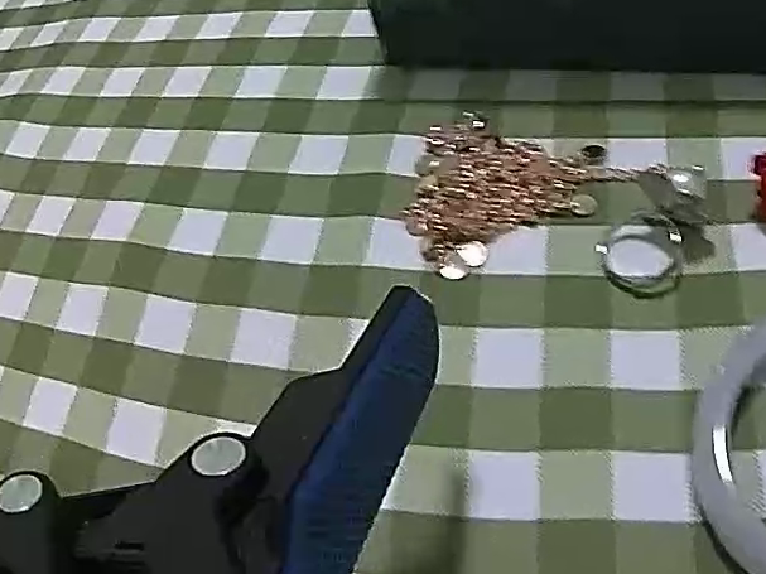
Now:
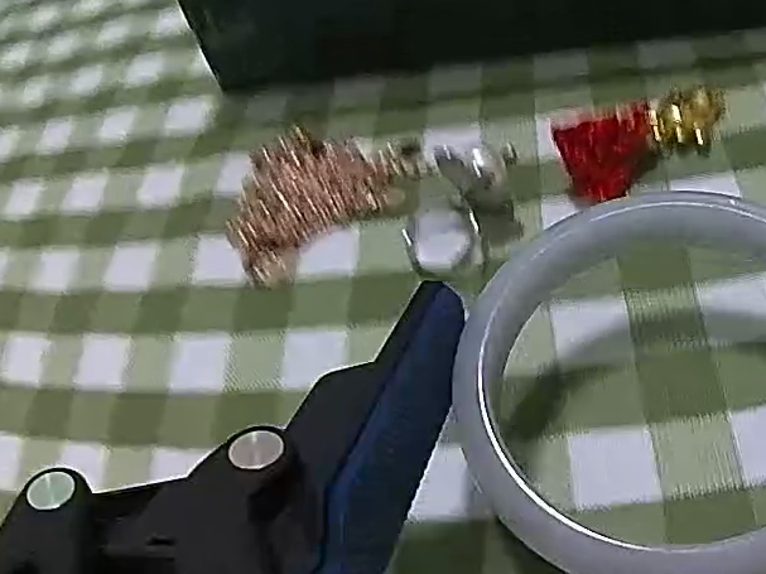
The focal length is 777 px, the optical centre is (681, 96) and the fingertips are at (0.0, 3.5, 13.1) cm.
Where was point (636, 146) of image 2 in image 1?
out of view
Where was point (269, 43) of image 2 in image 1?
[449, 26]
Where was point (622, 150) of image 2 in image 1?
out of view
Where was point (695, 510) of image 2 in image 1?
out of view
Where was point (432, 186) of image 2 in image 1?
[625, 197]
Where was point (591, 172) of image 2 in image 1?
out of view
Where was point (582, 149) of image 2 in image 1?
out of view
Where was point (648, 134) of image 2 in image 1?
out of view
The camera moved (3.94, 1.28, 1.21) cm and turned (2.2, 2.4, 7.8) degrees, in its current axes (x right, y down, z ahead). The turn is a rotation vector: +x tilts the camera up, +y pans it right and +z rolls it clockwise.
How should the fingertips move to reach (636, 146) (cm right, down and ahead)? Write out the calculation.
In image 1: out of view, so can't triangulate
Depth ≈ 17.2 cm
Right of the camera = (x - centre x) · depth / focal length = (636 - 681) · 17.2 / 777 = -1.0 cm
Down from the camera = (y - centre y) · depth / focal length = (146 - 96) · 17.2 / 777 = 1.1 cm
Offset = (right, down, depth) - fingertips = (-1.0, 1.1, 17.2) - (0.0, 3.5, 13.1) = (-1.0, -2.4, 4.1) cm
Is that point where the fingertips would close? no
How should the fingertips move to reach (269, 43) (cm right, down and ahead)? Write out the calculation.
In image 1: (449, 26)
Lens distortion: too large to triangulate
Depth ≈ 19.2 cm
Right of the camera ≈ -11.4 cm
Down from the camera ≈ -1.5 cm
Offset = (right, down, depth) - fingertips = (-11.4, -1.5, 19.2) - (0.0, 3.5, 13.1) = (-11.4, -5.0, 6.1) cm
Is that point where the fingertips would close? no
